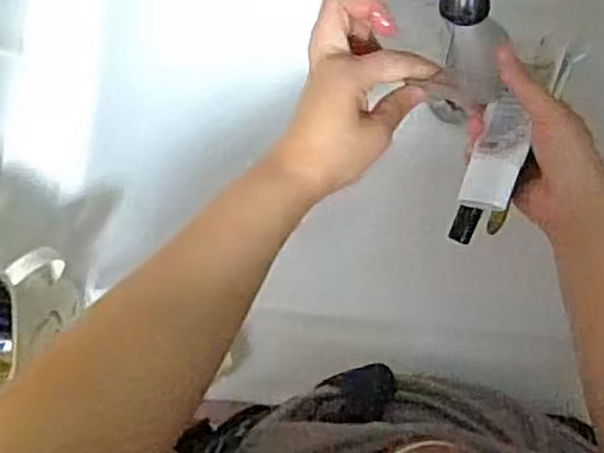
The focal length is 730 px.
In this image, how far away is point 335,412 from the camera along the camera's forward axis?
0.440 metres

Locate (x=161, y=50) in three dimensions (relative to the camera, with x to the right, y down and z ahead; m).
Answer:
(-0.111, -0.145, 0.618)

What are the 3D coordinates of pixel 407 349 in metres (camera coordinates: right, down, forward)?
(0.076, 0.086, 0.518)

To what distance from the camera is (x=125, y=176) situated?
63.2cm

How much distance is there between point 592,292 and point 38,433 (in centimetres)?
30.6

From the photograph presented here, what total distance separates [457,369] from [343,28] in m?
0.242

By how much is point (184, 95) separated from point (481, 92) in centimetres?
25.1

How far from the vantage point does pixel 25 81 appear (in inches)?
23.49

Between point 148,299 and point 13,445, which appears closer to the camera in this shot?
point 13,445

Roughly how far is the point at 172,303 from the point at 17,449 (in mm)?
91

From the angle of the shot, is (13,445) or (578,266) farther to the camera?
(578,266)

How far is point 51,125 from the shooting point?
0.597m

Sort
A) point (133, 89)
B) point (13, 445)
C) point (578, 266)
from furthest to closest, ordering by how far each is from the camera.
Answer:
1. point (133, 89)
2. point (578, 266)
3. point (13, 445)

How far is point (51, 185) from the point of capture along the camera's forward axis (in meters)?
0.597

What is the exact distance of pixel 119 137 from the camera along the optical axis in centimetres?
61.8

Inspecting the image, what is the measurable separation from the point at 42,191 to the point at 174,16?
0.170 meters

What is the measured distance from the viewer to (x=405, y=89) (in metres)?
0.494

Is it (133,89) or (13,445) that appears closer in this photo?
(13,445)

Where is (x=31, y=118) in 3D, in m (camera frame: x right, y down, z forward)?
(-0.200, -0.085, 0.599)

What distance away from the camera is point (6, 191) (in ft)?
1.974

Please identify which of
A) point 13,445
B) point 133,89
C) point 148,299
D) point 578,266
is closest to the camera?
point 13,445

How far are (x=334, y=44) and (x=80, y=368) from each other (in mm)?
243

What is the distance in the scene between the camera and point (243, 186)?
0.437m
